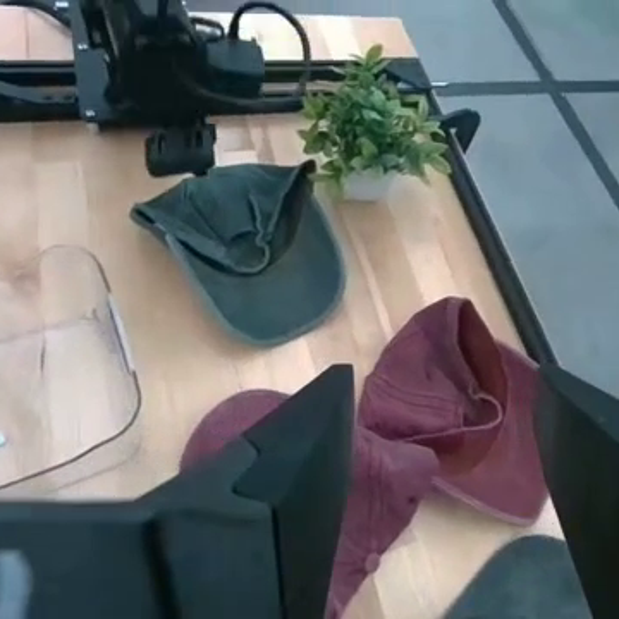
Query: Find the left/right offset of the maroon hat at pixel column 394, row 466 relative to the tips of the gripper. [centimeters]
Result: 0.4 cm to the left
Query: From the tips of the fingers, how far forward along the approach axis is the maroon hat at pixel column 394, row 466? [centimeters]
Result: 28.7 cm
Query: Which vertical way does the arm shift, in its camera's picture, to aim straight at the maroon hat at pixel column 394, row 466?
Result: down
